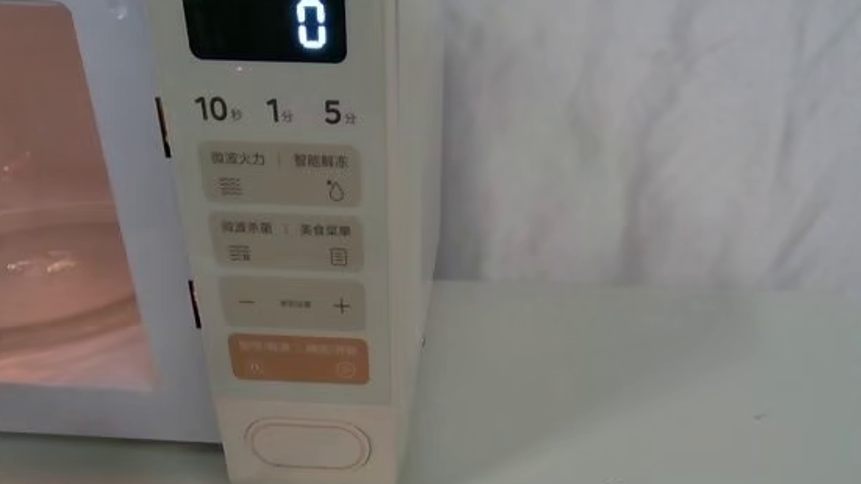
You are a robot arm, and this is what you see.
**How far does the button extend at its longest? Measure in inches.**
Around 2 inches

**How far is it from the display at (x=308, y=24) over to the button at (x=308, y=447)? Measure in inches.**
Around 7 inches

